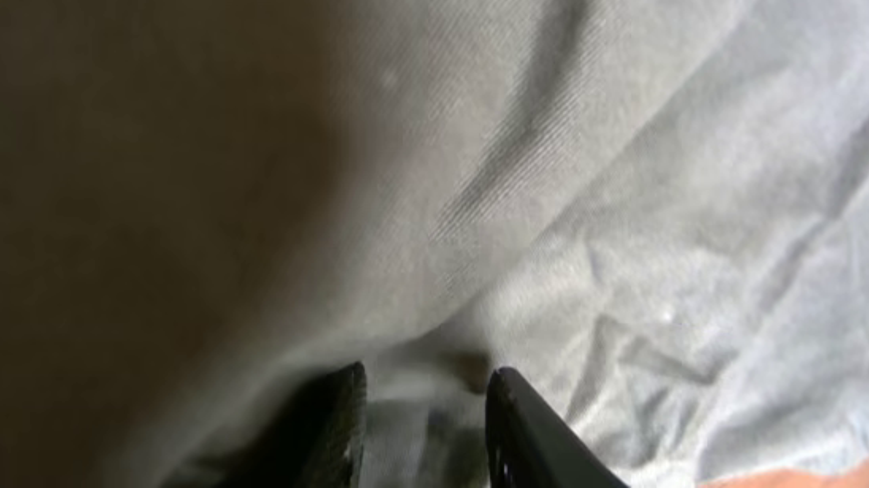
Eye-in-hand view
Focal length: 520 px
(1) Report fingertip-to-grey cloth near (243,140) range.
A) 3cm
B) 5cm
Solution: B) 5cm
